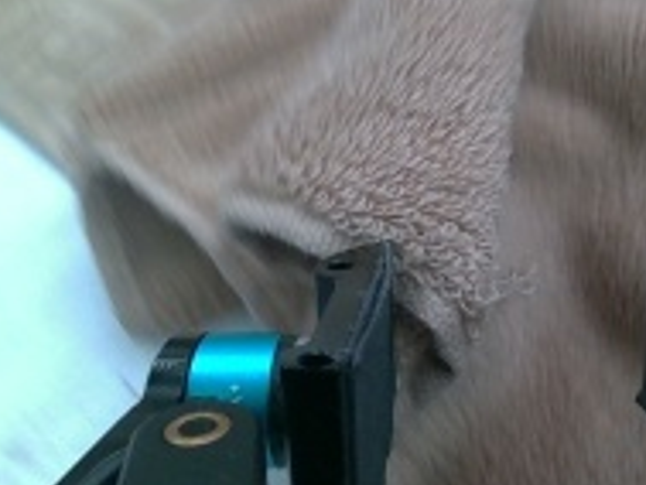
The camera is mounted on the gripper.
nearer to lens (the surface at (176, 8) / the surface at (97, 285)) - the surface at (97, 285)
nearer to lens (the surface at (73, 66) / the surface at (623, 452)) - the surface at (623, 452)
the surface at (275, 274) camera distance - 6.3 inches
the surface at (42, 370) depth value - 7.3 inches
